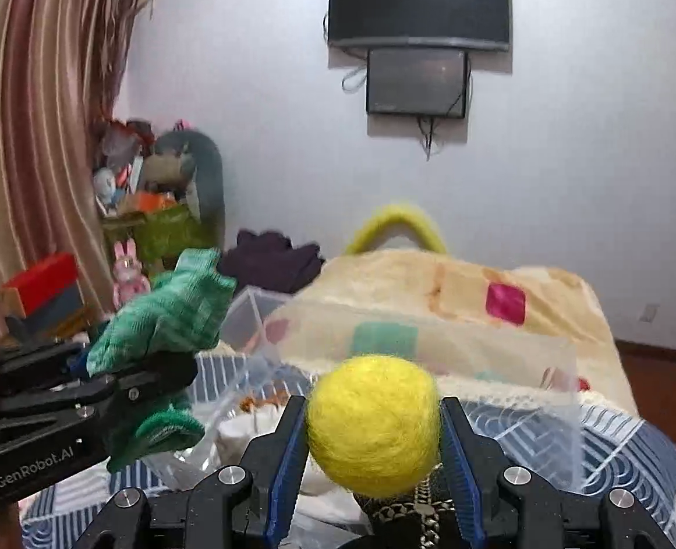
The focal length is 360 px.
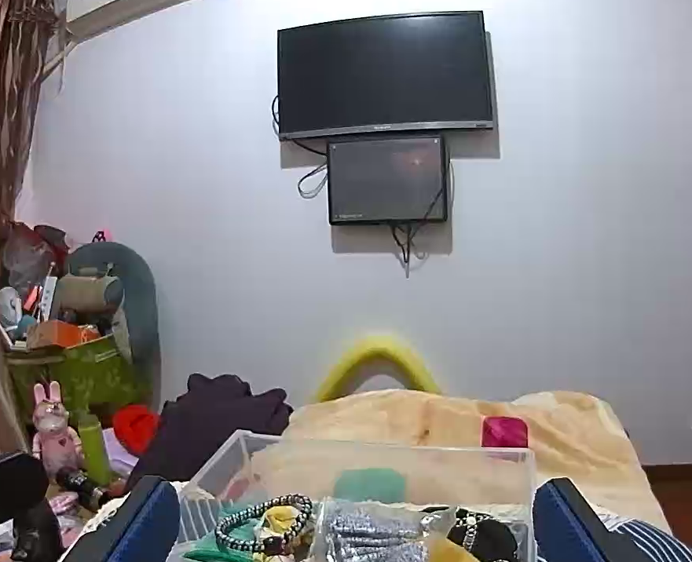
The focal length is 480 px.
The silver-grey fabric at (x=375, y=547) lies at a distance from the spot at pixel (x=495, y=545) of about ten centimetres.
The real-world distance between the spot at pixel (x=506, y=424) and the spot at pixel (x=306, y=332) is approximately one hundred six centimetres.
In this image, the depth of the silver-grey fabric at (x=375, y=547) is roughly twenty-five centimetres.
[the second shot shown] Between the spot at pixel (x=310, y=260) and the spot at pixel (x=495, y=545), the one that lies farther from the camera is the spot at pixel (x=310, y=260).
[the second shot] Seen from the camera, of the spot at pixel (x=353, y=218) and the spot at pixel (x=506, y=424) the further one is the spot at pixel (x=353, y=218).
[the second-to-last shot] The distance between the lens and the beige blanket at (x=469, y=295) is seventy centimetres.
